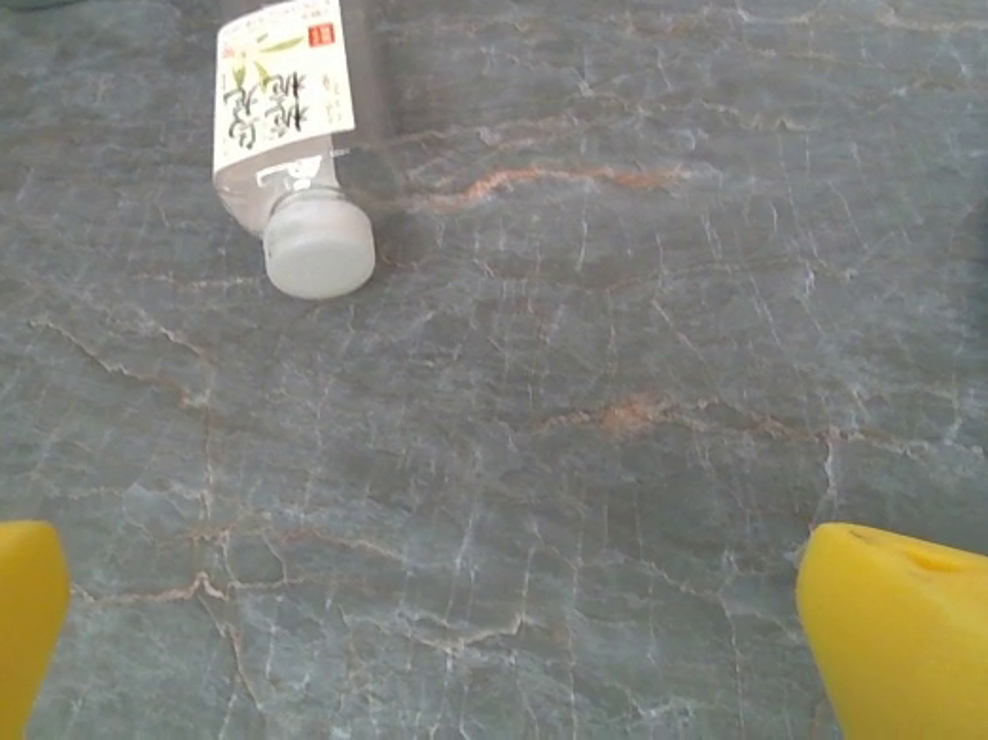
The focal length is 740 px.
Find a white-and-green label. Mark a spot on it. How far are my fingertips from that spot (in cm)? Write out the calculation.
Where the fingertips would meet: at (432, 557), depth ≈ 9.3 cm
White-and-green label: at (284, 116), depth ≈ 27.9 cm
Forward = object depth - fingertip depth = 27.9 - 9.3 = 18.6 cm
Right of the fingertips ≈ -5.5 cm
Down from the fingertips ≈ -9.7 cm
Total distance = sqrt(forward^2 + right^2 + down^2) = sqrt(18.6^2 + (-5.5)^2 + (-9.7)^2) = 21.7 cm
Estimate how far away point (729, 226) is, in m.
0.274
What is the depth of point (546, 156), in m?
0.309
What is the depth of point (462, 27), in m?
0.362
